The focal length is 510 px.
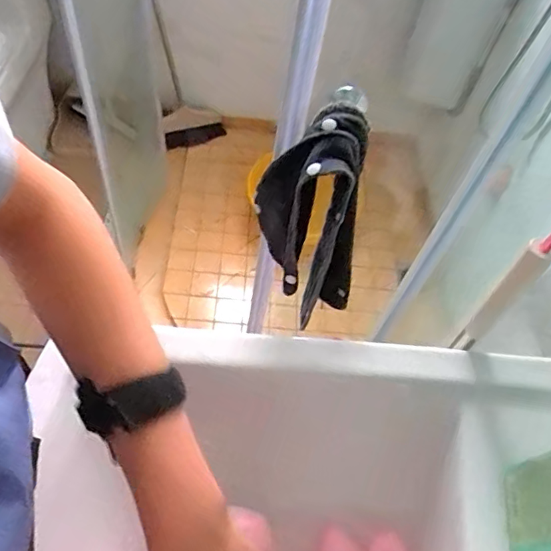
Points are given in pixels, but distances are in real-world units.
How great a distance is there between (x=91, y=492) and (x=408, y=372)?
29.4cm

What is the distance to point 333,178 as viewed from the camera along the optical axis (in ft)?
1.452

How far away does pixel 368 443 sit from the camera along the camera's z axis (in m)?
0.467

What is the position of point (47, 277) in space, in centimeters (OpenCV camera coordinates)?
(-13.4, 0.1, 30.2)

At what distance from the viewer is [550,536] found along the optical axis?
0.379m

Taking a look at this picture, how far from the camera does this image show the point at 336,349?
1.521ft

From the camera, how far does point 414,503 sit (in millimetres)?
470

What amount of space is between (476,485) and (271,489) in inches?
7.29

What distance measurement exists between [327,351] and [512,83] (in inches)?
24.94

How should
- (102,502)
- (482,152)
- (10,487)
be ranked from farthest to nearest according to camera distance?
(482,152) → (102,502) → (10,487)

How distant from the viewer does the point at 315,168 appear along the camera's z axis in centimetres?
44.6

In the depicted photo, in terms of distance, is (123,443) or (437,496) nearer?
(123,443)

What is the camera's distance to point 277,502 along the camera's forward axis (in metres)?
0.462

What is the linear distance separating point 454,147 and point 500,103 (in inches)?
6.67

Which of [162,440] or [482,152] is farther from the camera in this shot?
[482,152]

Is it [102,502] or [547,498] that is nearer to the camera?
[547,498]

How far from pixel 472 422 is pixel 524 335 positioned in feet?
0.489

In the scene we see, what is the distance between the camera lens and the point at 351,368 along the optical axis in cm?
46.1

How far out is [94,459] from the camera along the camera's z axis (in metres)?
0.439

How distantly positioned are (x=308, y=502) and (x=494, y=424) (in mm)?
181

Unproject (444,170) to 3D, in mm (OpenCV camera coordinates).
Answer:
(364, -225, 1106)

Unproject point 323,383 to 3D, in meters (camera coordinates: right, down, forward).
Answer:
(0.043, 0.096, 0.454)

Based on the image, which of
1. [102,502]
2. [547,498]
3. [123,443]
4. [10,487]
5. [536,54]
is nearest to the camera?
[10,487]
